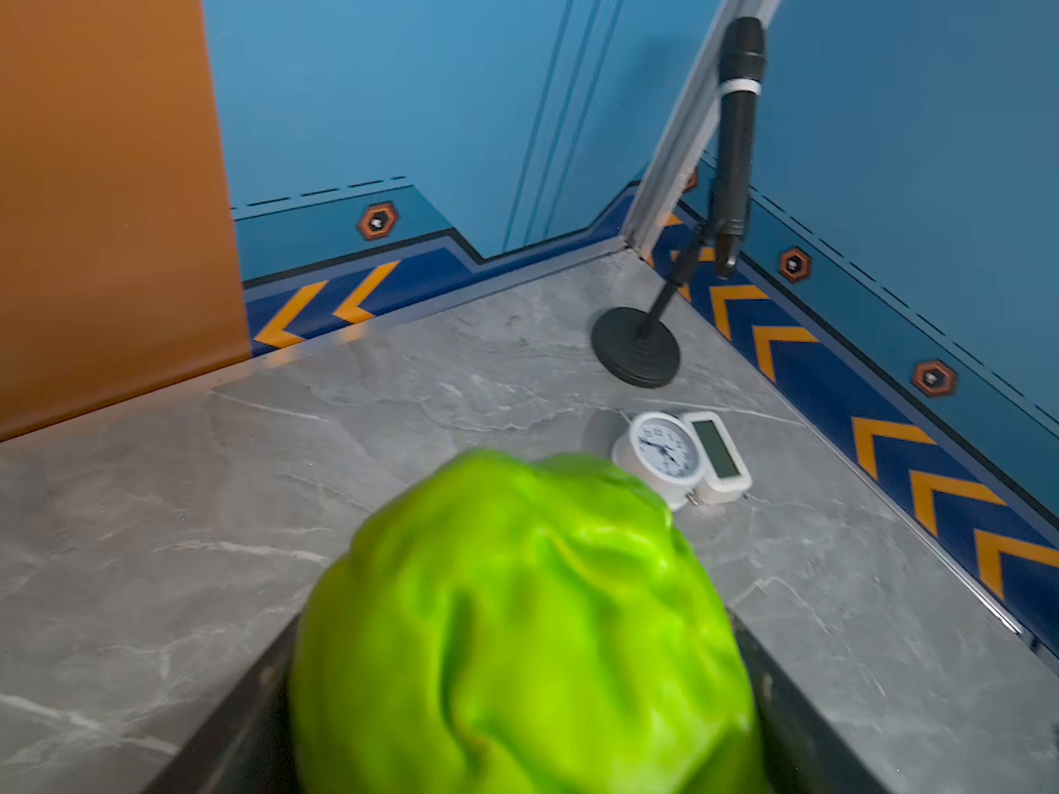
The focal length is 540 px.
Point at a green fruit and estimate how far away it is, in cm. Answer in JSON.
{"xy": [516, 680], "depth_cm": 6.0}
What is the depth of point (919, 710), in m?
0.48
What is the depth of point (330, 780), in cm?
6.2
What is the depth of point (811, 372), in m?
0.73
